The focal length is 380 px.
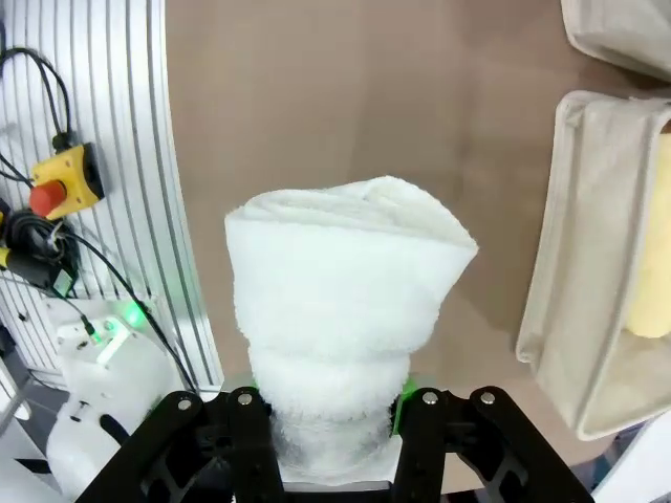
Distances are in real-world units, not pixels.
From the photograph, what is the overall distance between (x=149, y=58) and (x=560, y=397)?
0.559 metres

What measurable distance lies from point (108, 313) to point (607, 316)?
1.952 feet

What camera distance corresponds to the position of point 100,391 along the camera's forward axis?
41.1 centimetres

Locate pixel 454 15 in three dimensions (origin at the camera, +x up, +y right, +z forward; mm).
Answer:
(183, 89, 236)

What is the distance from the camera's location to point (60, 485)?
0.965ft

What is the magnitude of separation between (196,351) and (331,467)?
1.561ft

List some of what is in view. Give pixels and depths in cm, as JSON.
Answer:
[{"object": "pale yellow towel", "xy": [655, 272], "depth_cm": 26.2}]

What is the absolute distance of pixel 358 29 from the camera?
24.2 centimetres

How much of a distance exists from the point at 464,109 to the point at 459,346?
0.745 feet

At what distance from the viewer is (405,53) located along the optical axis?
0.250 meters

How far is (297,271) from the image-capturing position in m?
0.098

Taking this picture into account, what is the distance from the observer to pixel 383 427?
0.114 metres

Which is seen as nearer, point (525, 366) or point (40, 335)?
point (525, 366)

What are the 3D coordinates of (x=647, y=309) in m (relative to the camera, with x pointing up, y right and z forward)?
(-0.050, 0.308, 0.284)

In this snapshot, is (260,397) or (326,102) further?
(326,102)

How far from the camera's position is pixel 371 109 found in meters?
0.269

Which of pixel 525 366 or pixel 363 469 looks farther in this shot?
pixel 525 366

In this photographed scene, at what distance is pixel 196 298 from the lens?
0.493 m
